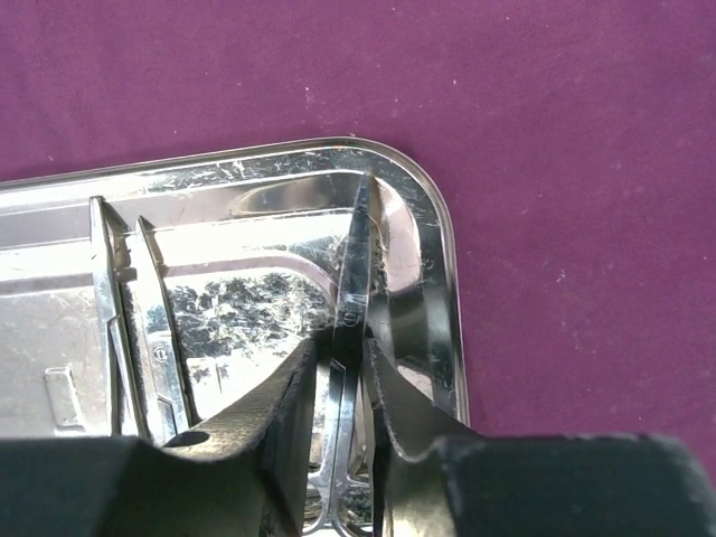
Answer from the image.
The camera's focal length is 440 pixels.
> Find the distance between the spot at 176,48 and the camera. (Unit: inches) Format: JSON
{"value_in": 5.4}
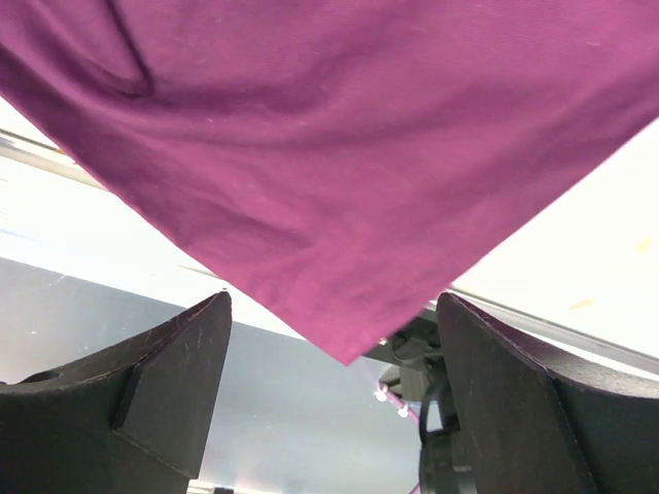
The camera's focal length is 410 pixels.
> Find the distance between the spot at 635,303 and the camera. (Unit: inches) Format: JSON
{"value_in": 12.9}
